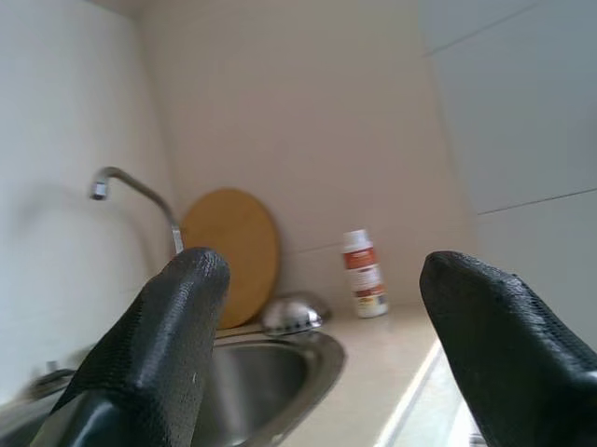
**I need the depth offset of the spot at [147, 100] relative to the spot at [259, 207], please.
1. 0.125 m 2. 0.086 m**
1

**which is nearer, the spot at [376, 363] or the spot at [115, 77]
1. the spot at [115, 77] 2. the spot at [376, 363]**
2

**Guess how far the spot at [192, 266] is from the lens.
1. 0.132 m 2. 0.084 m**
2

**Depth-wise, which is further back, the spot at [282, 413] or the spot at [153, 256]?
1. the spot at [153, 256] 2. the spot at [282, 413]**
1

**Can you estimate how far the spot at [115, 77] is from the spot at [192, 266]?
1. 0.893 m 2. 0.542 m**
1

